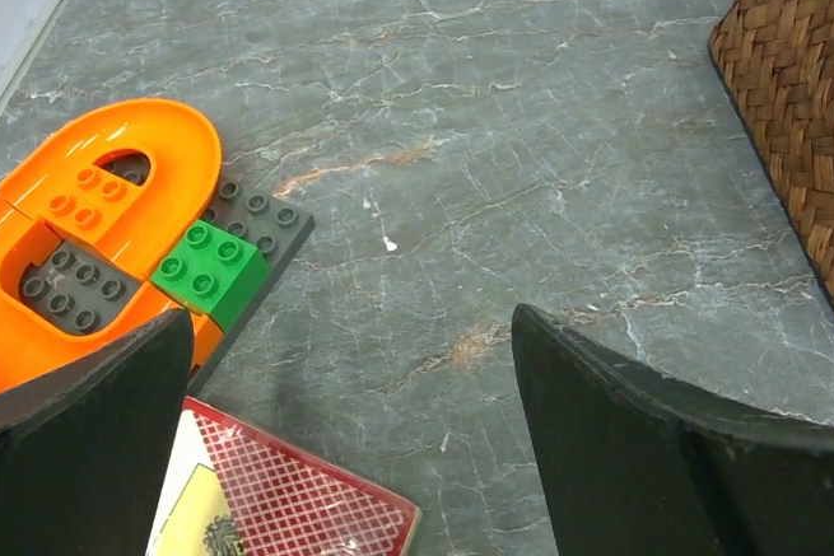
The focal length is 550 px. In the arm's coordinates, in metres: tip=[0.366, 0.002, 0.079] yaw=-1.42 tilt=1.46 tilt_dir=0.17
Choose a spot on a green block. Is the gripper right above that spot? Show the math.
Green block: pixel (209, 275)
Where the gripper would land: (375, 398)
Offset right in the picture ≈ -0.058 m
Offset up in the picture ≈ 0.038 m
Picture right, in the arm's axes = (cos(yaw), sin(yaw)) = (cos(-1.42), sin(-1.42)) = (0.150, -0.989)
Picture up, in the arm's axes = (-sin(yaw), cos(yaw)) = (0.989, 0.150)
Move = offset right × picture right + offset up × picture up = -0.058 × (0.150, -0.989) + 0.038 × (0.989, 0.150) = (0.029, 0.063) m
Goal = tip + move = (0.366, 0.002) + (0.029, 0.063) = (0.395, 0.065) m
Length of the move = √(0.029² + 0.063²) = 0.069 m
Lined up (within 0.02 m)? 0.069 ≥ 0.02, so no
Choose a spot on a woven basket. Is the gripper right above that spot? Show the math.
Woven basket: pixel (801, 33)
Where the gripper would land: (375, 398)
Offset right in the picture ≈ 0.172 m
Offset up in the picture ≈ 0.118 m
Picture right, in the arm's axes = (cos(yaw), sin(yaw)) = (cos(-1.42), sin(-1.42)) = (0.150, -0.989)
Picture up, in the arm's axes = (-sin(yaw), cos(yaw)) = (0.989, 0.150)
Move = offset right × picture right + offset up × picture up = 0.172 × (0.150, -0.989) + 0.118 × (0.989, 0.150) = (0.143, -0.152) m
Goal = tip + move = (0.366, 0.002) + (0.143, -0.152) = (0.509, -0.150) m
Length of the move = √(0.143² + (-0.152)²) = 0.209 m
Lined up (within 0.02 m)? 0.209 ≥ 0.02, so no
